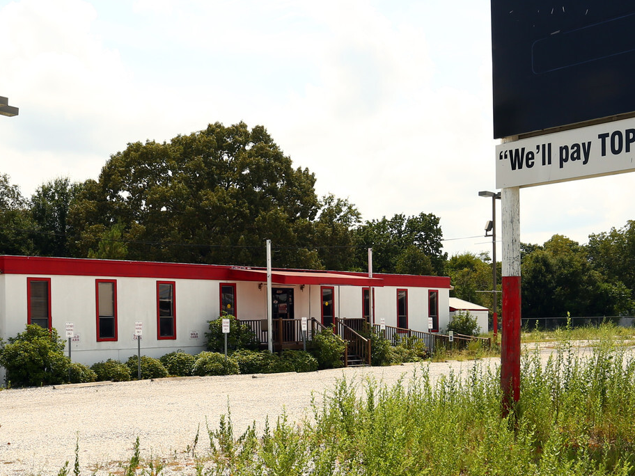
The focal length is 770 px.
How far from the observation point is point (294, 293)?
29.0m

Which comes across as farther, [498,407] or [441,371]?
[441,371]

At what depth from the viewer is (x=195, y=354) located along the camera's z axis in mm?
24808

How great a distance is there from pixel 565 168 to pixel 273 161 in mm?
40087

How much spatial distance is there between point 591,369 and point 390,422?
2.78 metres

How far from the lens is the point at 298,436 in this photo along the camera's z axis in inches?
326

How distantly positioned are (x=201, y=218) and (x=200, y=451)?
38.3 m

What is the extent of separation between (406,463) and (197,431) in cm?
397

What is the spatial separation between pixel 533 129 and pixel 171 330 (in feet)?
58.2

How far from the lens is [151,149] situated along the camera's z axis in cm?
4803

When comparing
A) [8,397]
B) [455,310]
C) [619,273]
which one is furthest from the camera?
[619,273]

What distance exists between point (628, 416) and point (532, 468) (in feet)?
7.62

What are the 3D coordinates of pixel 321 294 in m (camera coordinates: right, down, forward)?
(0.14, 2.14, 29.31)

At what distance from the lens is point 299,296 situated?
29.0m

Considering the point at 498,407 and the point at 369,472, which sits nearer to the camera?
the point at 369,472

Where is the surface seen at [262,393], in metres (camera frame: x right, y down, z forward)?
(-1.20, 3.36, 16.59)

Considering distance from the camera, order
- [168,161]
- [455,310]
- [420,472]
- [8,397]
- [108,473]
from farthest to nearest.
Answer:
[168,161], [455,310], [8,397], [108,473], [420,472]

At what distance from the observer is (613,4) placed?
8.27m

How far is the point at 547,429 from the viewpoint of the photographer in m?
7.48

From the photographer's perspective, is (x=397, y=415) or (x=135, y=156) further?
(x=135, y=156)

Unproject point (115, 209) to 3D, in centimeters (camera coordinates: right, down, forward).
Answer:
(-1258, -178, 4815)

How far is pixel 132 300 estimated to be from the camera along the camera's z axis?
77.2 ft

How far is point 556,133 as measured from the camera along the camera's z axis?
8.63 metres
